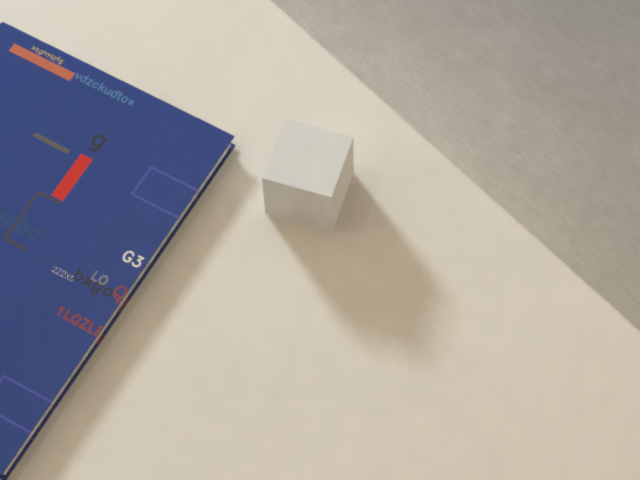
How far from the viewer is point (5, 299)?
869 mm

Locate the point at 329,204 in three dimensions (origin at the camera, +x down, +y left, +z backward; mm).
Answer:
(-16, -4, -871)

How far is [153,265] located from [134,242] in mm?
14

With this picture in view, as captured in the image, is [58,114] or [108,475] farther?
[58,114]

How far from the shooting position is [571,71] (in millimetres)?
1947

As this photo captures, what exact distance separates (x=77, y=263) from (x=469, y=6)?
3.826 feet

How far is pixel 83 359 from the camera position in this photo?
863mm

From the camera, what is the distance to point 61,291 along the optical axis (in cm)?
87.1

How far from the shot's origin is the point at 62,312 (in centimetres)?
86.6

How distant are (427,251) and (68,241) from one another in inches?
6.44

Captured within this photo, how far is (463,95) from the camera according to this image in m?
1.94

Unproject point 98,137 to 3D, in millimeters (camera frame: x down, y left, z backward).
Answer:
(-48, 103, -907)

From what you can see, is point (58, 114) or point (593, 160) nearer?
point (58, 114)

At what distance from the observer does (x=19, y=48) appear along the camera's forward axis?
93.1 cm

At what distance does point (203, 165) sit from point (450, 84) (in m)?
1.07

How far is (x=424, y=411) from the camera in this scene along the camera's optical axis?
33.52 inches

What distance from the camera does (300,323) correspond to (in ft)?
2.86

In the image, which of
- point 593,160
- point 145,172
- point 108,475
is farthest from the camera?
point 593,160

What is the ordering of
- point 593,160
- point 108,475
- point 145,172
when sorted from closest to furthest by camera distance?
point 108,475, point 145,172, point 593,160

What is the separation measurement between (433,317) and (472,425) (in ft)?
0.18

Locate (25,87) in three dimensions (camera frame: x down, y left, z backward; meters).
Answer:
(-0.072, 0.140, -0.921)

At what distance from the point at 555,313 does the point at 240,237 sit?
14.8 cm
